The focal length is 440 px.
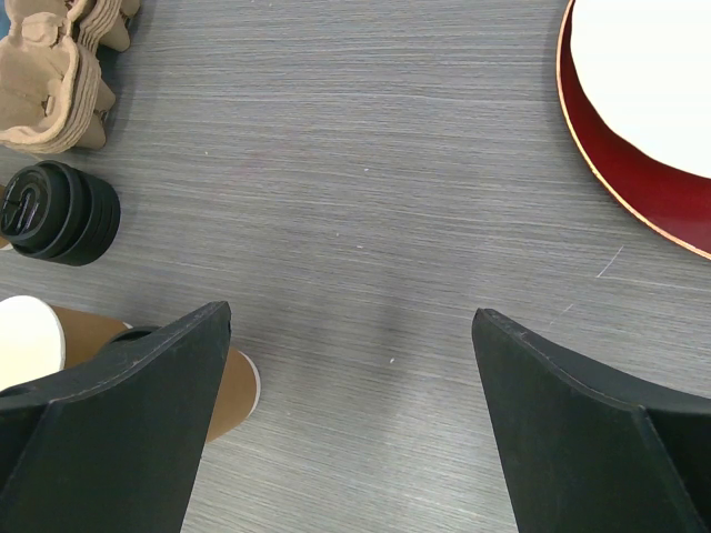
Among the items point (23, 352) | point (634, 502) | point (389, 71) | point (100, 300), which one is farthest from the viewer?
point (100, 300)

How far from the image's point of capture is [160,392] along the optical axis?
9.9 cm

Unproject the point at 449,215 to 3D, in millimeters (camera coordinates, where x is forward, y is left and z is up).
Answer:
(328, -69, 38)

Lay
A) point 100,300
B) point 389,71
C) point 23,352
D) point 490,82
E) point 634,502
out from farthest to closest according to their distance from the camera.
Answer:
1. point 100,300
2. point 389,71
3. point 490,82
4. point 23,352
5. point 634,502

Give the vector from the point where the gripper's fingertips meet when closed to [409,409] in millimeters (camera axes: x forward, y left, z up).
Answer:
(163, -40, -85)

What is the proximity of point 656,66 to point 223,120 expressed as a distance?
34.1cm

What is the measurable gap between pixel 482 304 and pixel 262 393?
18.3 centimetres

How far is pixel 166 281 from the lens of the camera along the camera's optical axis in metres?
0.39

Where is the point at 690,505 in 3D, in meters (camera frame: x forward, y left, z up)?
(0.057, -0.044, -0.032)

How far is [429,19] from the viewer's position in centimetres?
36.1

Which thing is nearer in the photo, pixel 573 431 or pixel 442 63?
pixel 573 431

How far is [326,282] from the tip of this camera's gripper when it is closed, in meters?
0.20

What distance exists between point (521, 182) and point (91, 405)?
12.13 inches

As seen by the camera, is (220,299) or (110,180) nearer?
(220,299)

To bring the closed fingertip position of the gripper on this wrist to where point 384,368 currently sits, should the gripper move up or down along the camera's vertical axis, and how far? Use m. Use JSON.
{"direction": "down", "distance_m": 0.057}

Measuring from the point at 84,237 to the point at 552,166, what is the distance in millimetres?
390

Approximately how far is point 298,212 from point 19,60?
30.8cm

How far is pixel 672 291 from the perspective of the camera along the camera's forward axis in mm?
282

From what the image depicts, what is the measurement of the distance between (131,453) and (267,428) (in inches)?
10.49

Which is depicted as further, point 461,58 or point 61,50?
point 61,50

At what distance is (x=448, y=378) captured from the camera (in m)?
0.31

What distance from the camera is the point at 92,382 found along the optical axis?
0.262 ft

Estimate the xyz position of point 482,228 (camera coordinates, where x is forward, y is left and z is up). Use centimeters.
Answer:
(32.1, -9.2, 2.8)

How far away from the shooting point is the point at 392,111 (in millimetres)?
355

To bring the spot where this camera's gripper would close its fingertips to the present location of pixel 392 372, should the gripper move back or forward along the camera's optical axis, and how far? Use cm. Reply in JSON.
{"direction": "forward", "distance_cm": 17.0}

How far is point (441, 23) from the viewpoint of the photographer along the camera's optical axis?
357 millimetres

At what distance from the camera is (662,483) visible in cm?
6.0
